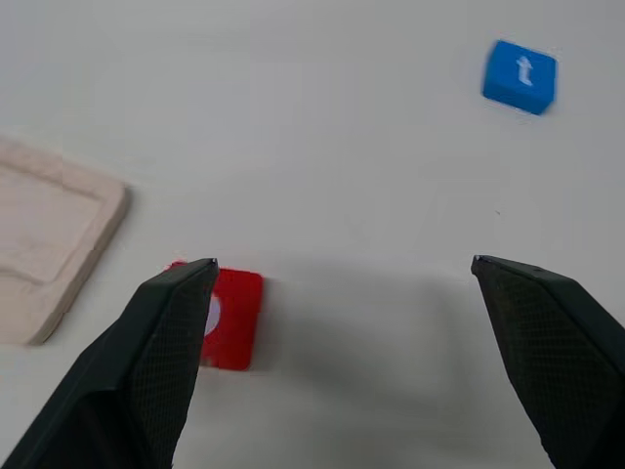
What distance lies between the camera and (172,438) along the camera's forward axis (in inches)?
2.80

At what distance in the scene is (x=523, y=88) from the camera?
0.178 metres

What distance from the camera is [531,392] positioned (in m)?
0.076

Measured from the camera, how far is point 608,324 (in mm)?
64

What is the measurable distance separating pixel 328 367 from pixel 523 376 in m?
0.058

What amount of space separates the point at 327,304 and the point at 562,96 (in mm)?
169

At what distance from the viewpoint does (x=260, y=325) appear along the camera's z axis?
0.411 feet

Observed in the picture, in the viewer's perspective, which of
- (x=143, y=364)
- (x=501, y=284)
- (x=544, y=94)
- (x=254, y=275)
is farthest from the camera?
(x=544, y=94)

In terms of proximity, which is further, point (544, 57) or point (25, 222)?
point (544, 57)

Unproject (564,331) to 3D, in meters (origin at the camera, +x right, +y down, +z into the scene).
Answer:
(0.046, 0.017, 0.067)

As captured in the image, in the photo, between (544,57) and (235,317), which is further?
(544,57)

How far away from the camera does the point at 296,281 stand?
13.3 cm

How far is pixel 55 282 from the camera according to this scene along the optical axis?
0.118 metres

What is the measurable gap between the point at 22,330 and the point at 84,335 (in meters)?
0.016

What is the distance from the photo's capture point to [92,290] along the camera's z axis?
12.4cm

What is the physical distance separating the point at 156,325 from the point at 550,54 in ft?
0.786

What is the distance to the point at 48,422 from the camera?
54 millimetres

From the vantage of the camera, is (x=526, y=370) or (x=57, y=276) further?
(x=57, y=276)

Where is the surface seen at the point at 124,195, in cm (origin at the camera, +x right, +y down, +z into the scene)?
(-6.3, -1.3, 13.2)

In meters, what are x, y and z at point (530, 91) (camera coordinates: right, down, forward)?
(0.105, -0.067, 0.178)

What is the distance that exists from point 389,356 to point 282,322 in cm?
3.6

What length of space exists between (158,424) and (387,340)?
0.077 meters

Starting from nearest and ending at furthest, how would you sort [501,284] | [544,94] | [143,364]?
[143,364]
[501,284]
[544,94]
